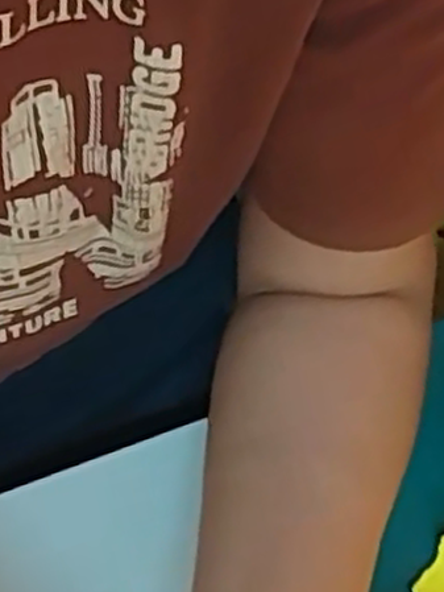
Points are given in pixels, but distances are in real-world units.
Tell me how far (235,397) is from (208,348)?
11.9 cm

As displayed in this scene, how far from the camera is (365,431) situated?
1.206 feet

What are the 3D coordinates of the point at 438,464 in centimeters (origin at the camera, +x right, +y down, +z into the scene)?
(10.0, 7.8, 44.6)

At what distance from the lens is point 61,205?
31.2 centimetres

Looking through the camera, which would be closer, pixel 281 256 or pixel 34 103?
pixel 34 103

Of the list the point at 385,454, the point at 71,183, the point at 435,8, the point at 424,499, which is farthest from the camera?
the point at 424,499

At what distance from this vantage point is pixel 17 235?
31.3 centimetres

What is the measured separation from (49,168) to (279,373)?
13.2 cm

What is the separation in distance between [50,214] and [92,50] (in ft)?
0.220

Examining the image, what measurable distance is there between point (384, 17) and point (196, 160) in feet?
0.266

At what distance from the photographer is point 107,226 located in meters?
0.337

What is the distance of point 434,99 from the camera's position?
0.298m

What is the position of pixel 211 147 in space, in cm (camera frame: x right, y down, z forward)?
(-0.3, -4.8, 30.2)

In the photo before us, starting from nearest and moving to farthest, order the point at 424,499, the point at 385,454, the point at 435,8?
the point at 435,8
the point at 385,454
the point at 424,499

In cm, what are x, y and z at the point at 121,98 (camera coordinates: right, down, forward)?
(-3.0, -5.9, 27.8)

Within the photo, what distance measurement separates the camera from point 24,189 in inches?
11.75

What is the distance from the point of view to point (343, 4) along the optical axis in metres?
0.247

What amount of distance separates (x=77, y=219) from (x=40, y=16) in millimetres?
88

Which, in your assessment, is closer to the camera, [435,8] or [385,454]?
[435,8]

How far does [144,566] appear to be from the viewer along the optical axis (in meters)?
0.418

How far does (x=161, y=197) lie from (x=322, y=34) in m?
0.088

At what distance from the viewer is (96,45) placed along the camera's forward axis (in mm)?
263
